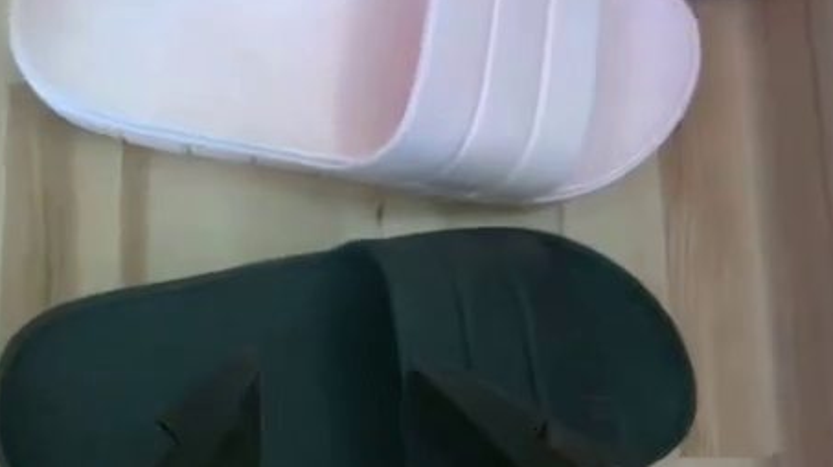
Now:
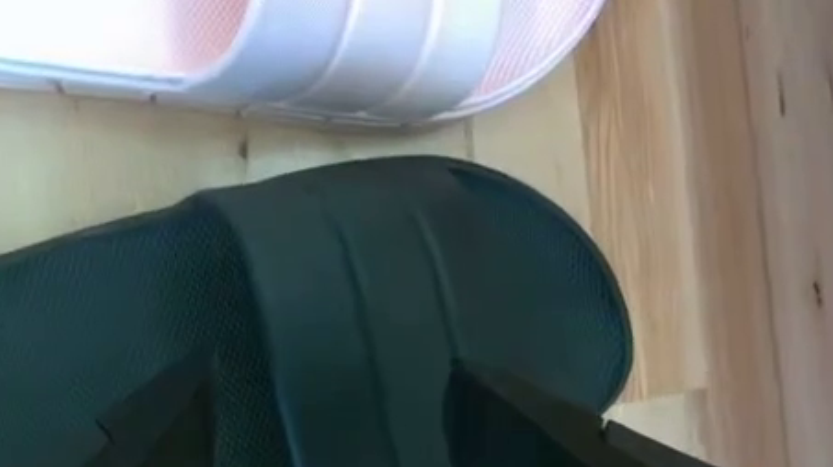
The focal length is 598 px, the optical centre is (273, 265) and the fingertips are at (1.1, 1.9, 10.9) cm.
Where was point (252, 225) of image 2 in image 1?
[391, 267]
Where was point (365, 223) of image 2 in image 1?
[470, 275]
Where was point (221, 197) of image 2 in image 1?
[363, 246]
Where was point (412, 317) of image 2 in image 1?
[502, 346]
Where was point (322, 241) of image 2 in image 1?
[440, 284]
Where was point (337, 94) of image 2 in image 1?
[456, 181]
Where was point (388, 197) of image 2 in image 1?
[490, 258]
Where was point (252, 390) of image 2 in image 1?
[383, 390]
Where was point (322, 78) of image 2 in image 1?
[446, 170]
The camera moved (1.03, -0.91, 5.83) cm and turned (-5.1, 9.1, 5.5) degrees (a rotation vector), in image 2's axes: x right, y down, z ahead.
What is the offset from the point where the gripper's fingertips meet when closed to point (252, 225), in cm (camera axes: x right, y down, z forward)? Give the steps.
Match in image 1: (391, 267)
Lens distortion: small
With the camera's turn undone = (391, 267) rotated by (5.1, -9.1, -5.5) degrees = (292, 207)
Disparity in x = 292 - 252 = 40 px
Pixels from centre = 292 - 273 = 19 px
Depth = (focal length × move right - pixels from centre × move ahead) / disparity = (598 × 1.03 - 19 × 5.83) / 40 = (615.94 - 110.77) / 40 = 505.17 / 40 = 12.6 cm
Right of the camera = (x - centre x) × depth / focal length = (252 - 273) × 12.6 / 598 = -0.4 cm
Down from the camera = (y - centre y) × depth / focal length = (225 - 265) × 12.6 / 598 = -0.8 cm
Offset = (right, down, depth) - fingertips = (-0.4, -0.8, 12.6) - (1.1, 1.9, 10.9) = (-1.5, -2.7, 1.7) cm
Between the fingers? no
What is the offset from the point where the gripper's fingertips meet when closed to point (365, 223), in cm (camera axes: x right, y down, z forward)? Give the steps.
Match in image 1: (470, 275)
Lens distortion: small
With the camera's turn undone = (470, 275) rotated by (5.1, -9.1, -5.5) degrees = (367, 208)
Disparity in y = 208 - 223 = -15 px
Pixels from centre = 208 - 265 = -57 px
Depth = (focal length × move down - pixels from centre × move ahead) / disparity = (598 × (-0.91) - (-57) × 5.83) / (-15) = (-544.18 - (-332.31)) / (-15) = -211.87 / (-15) = 14.1 cm
Right of the camera = (x - centre x) × depth / focal length = (365 - 273) × 14.1 / 598 = 2.2 cm
Down from the camera = (y - centre y) × depth / focal length = (223 - 265) × 14.1 / 598 = -1.0 cm
Offset = (right, down, depth) - fingertips = (2.2, -1.0, 14.1) - (1.1, 1.9, 10.9) = (1.1, -2.9, 3.2) cm
Between the fingers? no
